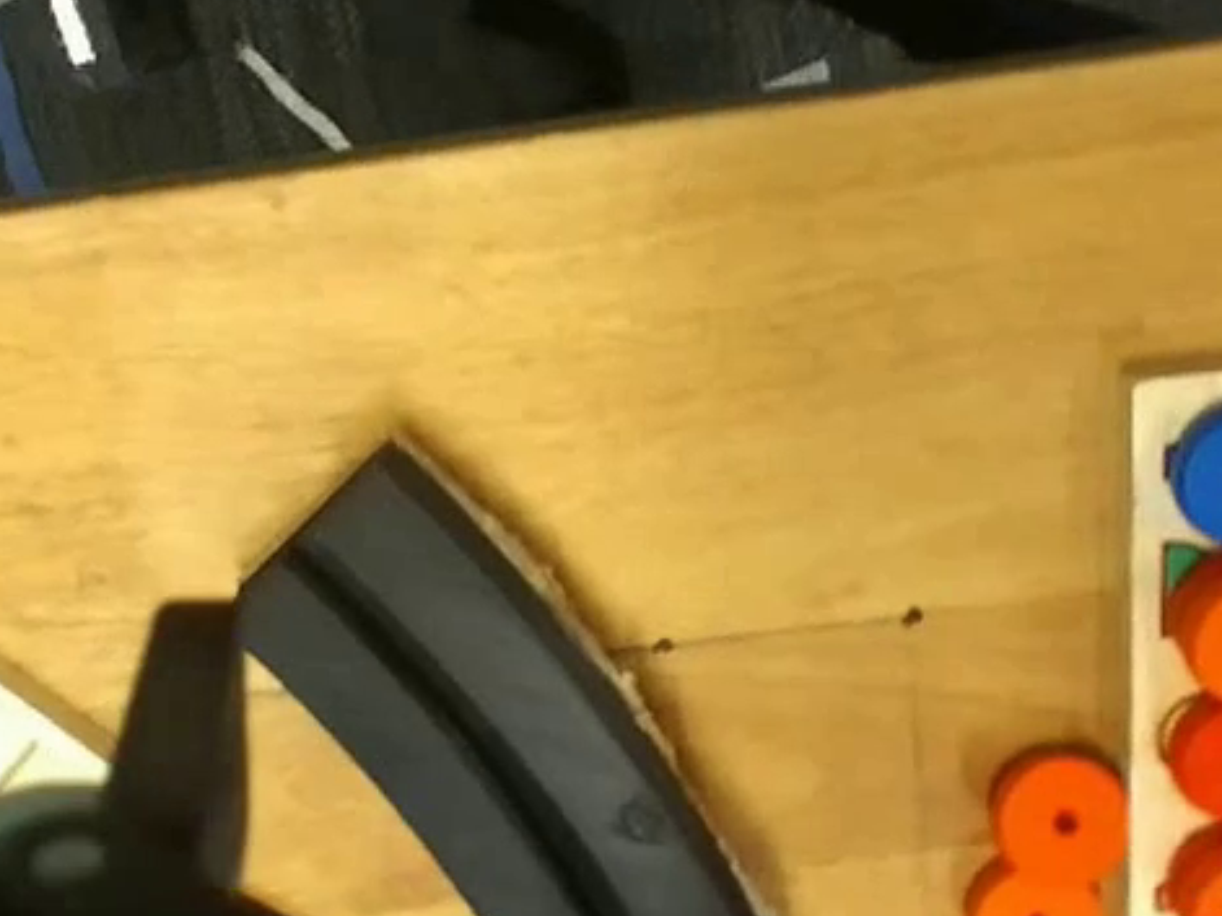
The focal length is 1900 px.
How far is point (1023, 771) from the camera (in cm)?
52.6
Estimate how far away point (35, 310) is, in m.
0.495
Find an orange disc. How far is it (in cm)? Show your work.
Pixel: (1059, 790)
Edge pixels: (992, 816), (1124, 816)
Size in pixels = 1124 - 992 = 132 px
Physical size ~ 3.6 cm
Depth = focal length * physical size / size in pixels = 1900 * 3.6 / 132 = 51.8 cm
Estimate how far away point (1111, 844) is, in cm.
52.5
